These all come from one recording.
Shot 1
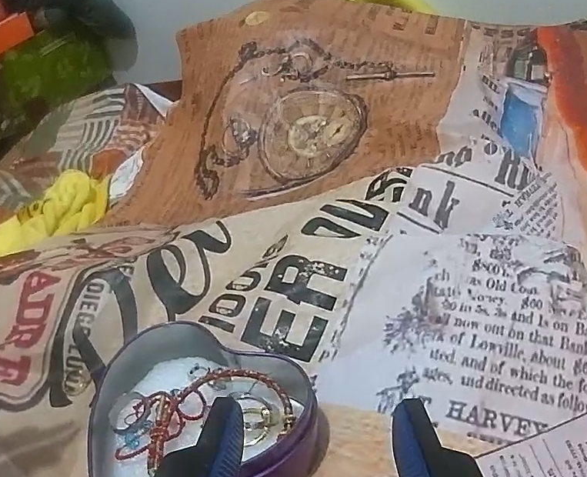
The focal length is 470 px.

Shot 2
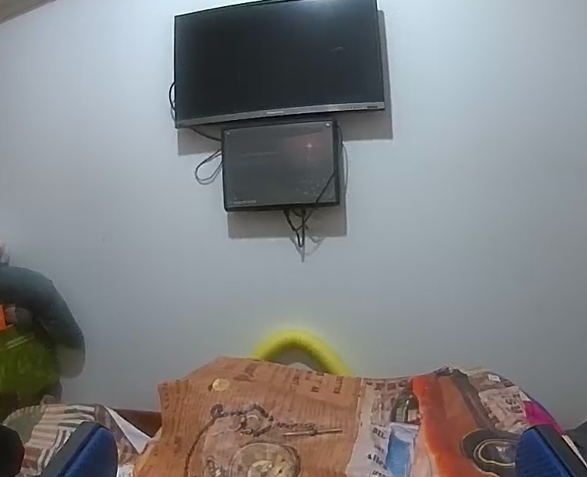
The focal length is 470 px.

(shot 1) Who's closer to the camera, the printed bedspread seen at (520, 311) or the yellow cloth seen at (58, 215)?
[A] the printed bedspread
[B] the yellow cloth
[A]
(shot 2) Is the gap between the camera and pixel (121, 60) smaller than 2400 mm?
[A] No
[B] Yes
[B]
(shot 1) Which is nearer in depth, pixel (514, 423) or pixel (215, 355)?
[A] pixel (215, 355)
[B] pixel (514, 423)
[B]
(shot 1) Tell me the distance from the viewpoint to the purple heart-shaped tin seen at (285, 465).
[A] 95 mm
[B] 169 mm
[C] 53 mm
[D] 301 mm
[B]
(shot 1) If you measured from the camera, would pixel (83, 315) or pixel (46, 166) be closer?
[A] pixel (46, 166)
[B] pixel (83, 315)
[B]
